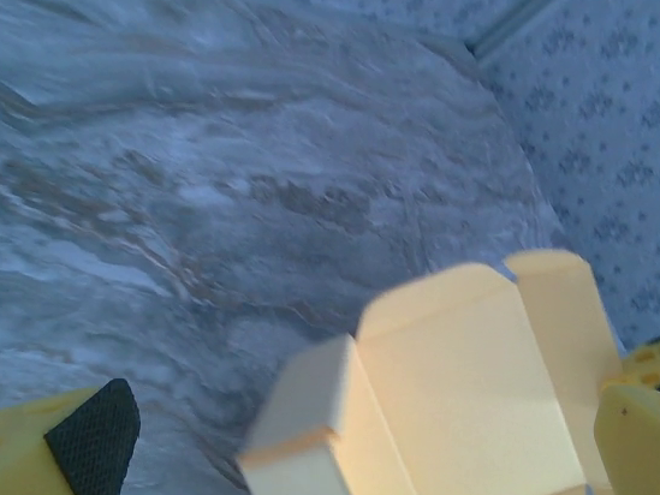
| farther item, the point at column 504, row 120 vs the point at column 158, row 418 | point at column 504, row 120 |
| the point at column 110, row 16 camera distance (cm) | 34.7 |
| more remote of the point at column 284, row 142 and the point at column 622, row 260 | point at column 622, row 260 |
